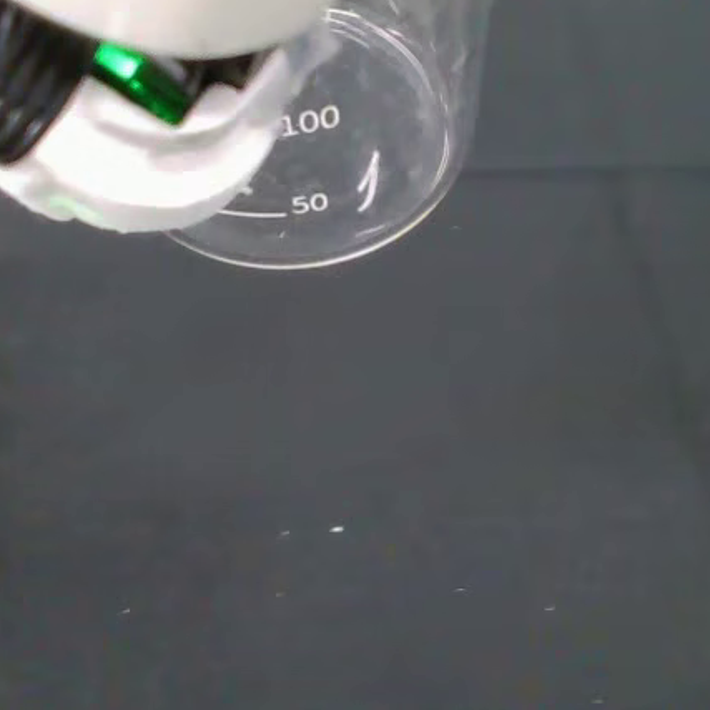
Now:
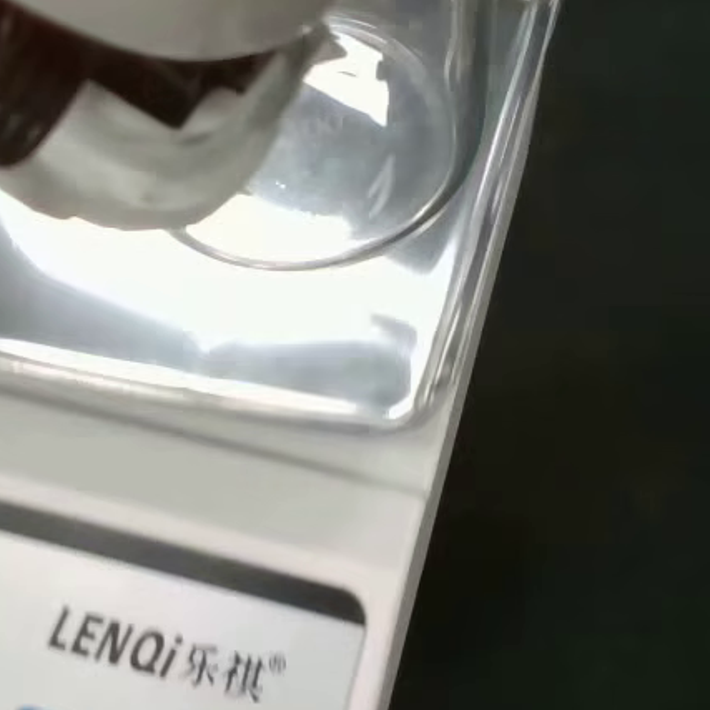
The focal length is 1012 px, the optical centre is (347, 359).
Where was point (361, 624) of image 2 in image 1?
out of view
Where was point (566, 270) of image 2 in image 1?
out of view
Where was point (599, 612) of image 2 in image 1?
out of view
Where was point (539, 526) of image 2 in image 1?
out of view
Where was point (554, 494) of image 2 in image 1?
out of view
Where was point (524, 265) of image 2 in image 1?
out of view
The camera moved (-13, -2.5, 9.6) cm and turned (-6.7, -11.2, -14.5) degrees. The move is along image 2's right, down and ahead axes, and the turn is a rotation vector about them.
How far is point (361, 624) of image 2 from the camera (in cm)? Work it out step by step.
Match in image 1: out of view, so can't triangulate
Depth ≈ 19.0 cm
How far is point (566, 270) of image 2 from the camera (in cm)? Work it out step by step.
Match in image 1: out of view, so can't triangulate
Depth ≈ 30.7 cm
